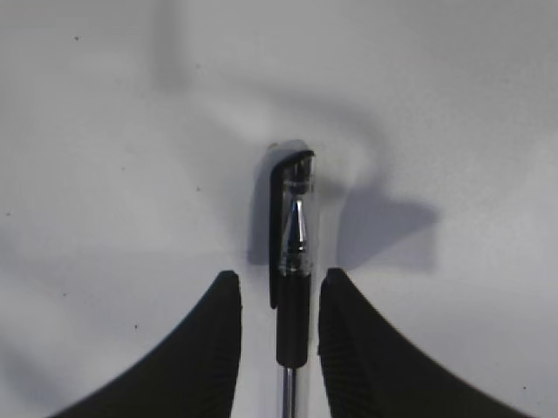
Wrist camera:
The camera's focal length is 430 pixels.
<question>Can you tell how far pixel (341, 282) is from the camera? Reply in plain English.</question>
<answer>Along the camera's viewing axis, pixel (341, 282) is 107 millimeters out.</answer>
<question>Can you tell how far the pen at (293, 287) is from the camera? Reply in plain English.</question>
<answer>Along the camera's viewing axis, the pen at (293, 287) is 130 millimeters out.</answer>
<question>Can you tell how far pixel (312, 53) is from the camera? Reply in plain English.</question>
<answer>Along the camera's viewing axis, pixel (312, 53) is 120 millimeters out.</answer>
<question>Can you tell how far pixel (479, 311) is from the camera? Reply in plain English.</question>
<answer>Along the camera's viewing axis, pixel (479, 311) is 133 millimeters out.</answer>
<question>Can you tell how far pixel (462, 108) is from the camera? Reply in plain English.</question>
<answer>Along the camera's viewing axis, pixel (462, 108) is 120 millimeters out.</answer>
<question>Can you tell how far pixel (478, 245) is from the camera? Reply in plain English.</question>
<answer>Along the camera's viewing axis, pixel (478, 245) is 128 millimeters out.</answer>
